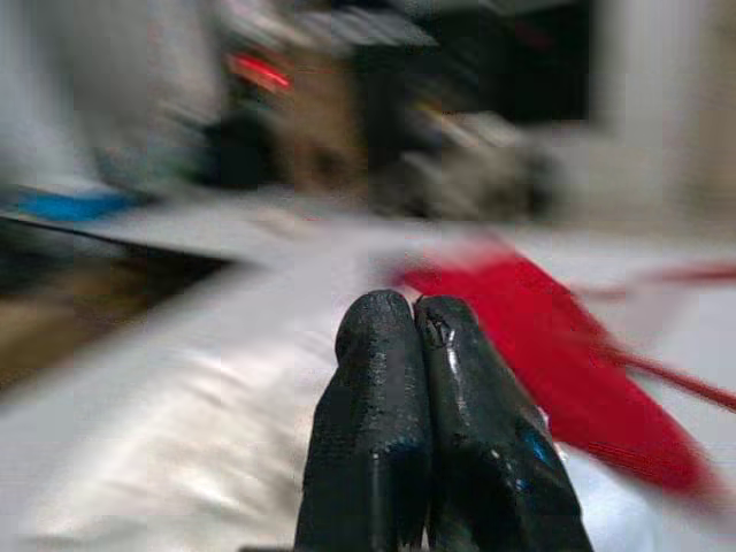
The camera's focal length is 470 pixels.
depth at the surface at 311,56 (cm): 95
depth at the surface at 171,436 (cm): 35
depth at the surface at 434,521 (cm): 6
